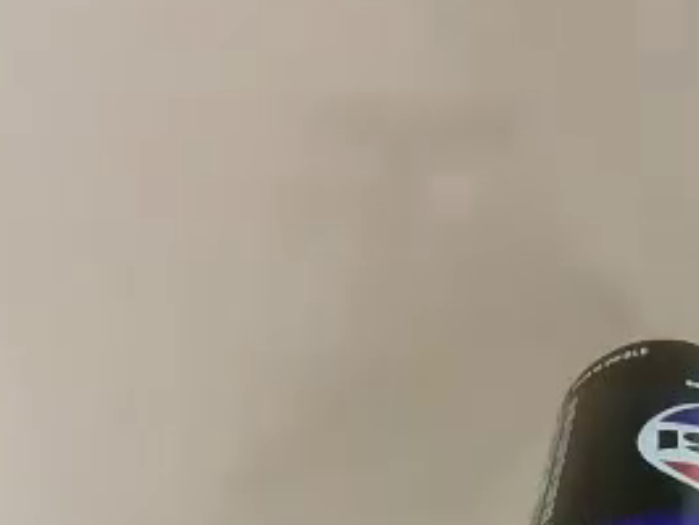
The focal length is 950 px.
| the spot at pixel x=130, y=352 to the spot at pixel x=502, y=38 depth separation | 7 cm |
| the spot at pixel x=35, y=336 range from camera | 46 cm |
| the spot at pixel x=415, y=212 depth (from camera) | 40 cm |
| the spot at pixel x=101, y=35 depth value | 43 cm |
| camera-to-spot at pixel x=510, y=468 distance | 41 cm |
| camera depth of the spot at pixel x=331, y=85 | 41 cm |
